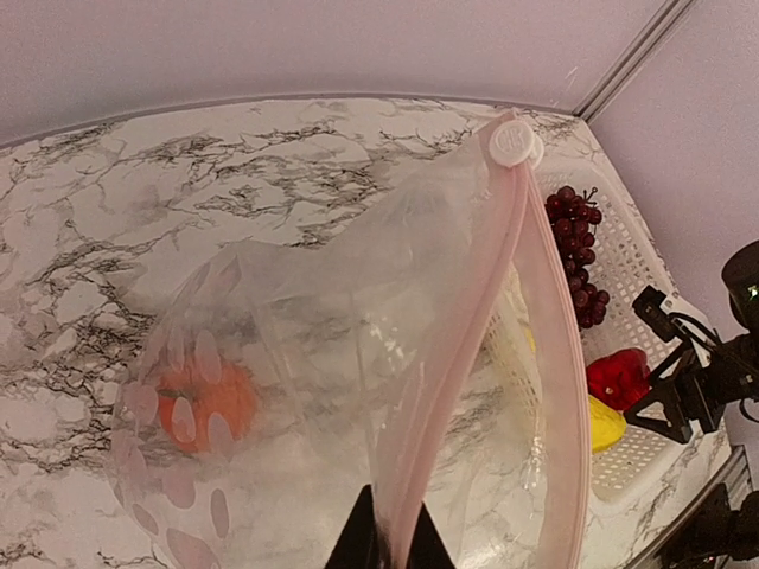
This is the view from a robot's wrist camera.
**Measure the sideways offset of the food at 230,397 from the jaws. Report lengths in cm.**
left 13.0 cm

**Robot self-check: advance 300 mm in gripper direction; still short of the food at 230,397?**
no

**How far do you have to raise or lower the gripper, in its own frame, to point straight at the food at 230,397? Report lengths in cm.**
down 11.9 cm

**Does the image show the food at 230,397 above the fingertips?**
yes

